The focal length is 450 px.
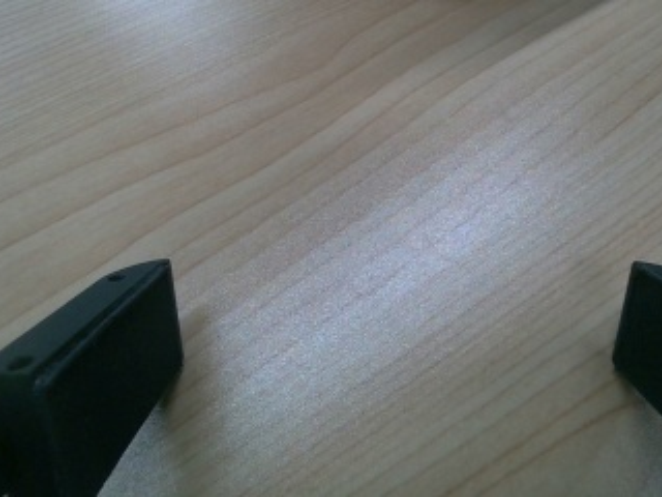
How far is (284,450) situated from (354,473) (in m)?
0.01

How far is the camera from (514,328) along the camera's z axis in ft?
0.32

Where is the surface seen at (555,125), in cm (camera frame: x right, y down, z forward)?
(6.3, -3.4, 12.2)

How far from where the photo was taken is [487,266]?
4.12 inches

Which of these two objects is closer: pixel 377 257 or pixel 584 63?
pixel 377 257

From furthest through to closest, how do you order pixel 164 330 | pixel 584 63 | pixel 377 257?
1. pixel 584 63
2. pixel 377 257
3. pixel 164 330

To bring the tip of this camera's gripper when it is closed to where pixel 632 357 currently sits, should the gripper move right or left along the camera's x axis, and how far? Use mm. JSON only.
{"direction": "right", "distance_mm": 41}

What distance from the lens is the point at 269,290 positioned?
105mm

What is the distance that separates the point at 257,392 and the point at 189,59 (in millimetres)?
103

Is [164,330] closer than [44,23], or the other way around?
[164,330]

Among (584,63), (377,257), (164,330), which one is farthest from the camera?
(584,63)

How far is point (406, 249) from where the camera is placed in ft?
0.35

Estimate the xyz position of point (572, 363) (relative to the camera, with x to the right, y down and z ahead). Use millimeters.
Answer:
(52, 25, 94)

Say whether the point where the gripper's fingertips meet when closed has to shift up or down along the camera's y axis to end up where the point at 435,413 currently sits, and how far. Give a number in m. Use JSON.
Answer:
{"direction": "down", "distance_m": 0.026}

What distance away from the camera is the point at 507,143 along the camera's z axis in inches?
4.72

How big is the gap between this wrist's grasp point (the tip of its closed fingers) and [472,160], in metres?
0.04

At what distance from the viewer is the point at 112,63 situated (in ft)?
0.46

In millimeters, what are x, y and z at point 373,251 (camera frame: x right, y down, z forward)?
(10, 1, 108)

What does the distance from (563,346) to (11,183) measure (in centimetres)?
14.4

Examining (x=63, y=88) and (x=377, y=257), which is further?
(x=63, y=88)

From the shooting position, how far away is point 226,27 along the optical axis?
0.479ft

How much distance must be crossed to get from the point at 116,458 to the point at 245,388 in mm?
32

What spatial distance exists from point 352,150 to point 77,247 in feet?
0.24

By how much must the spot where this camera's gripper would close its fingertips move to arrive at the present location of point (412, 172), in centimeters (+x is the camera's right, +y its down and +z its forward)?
(0.5, -2.7, 0.5)

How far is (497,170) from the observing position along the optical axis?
116 mm

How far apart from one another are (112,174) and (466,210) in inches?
3.67

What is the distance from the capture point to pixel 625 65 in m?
0.13
